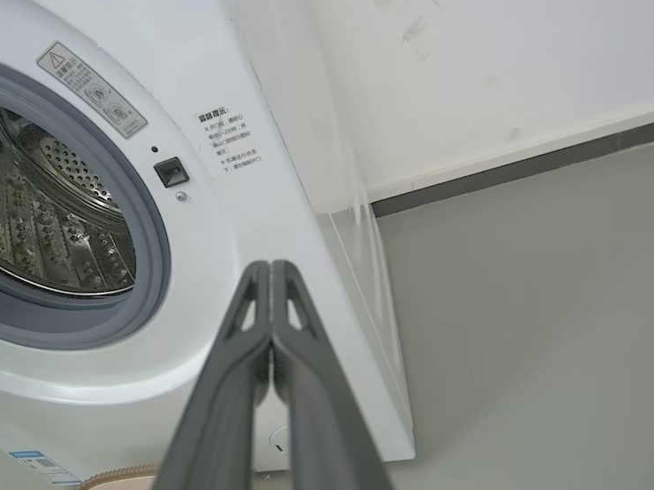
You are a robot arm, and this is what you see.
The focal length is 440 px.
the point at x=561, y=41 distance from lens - 829 mm
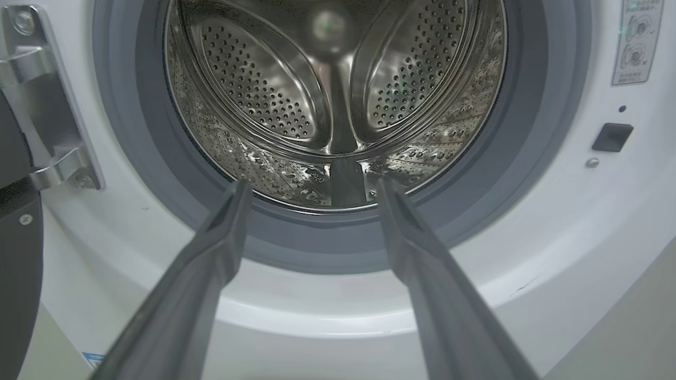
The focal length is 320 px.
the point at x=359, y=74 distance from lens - 592 mm
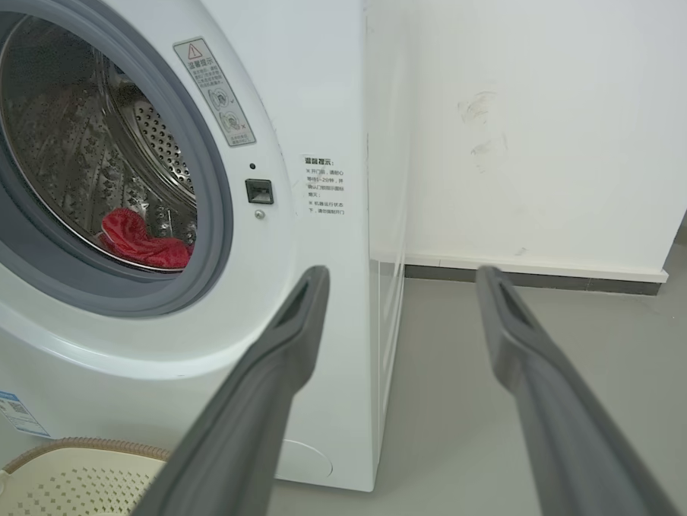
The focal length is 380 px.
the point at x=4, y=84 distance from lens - 466 mm
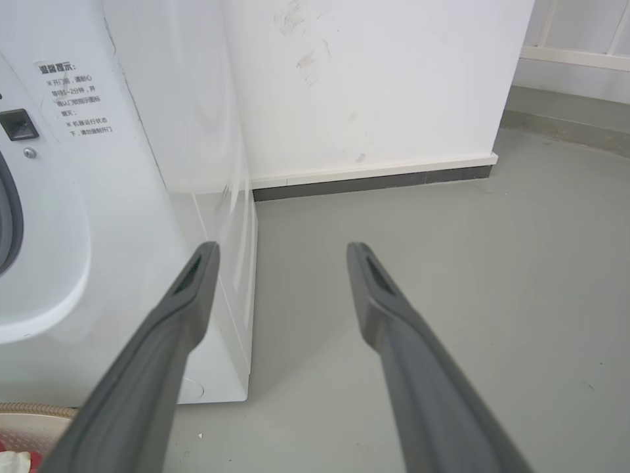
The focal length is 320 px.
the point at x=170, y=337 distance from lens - 74 mm
